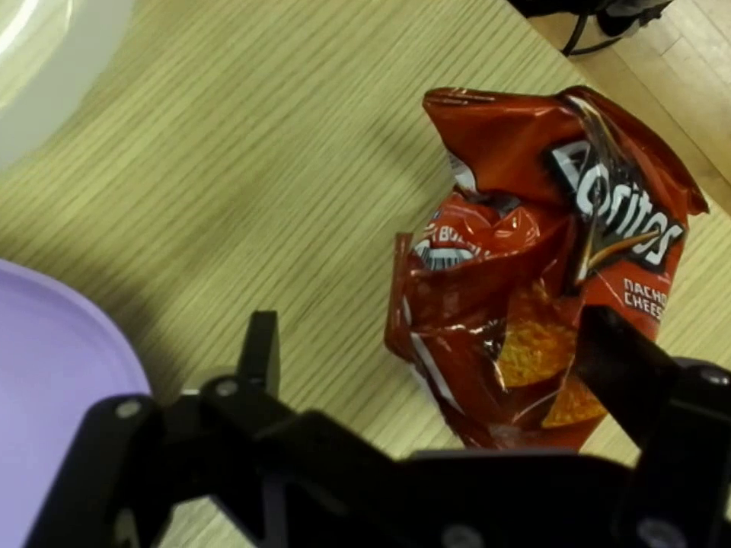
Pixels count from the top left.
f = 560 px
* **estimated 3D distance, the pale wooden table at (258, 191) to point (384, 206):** 2.1in.
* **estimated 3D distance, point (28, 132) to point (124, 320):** 3.1in.
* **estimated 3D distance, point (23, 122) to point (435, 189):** 6.4in.
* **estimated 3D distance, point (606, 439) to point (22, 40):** 11.7in.
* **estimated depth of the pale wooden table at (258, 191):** 9.1in.
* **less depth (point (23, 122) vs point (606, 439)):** Point (23, 122).
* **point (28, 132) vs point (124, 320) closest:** Point (28, 132).
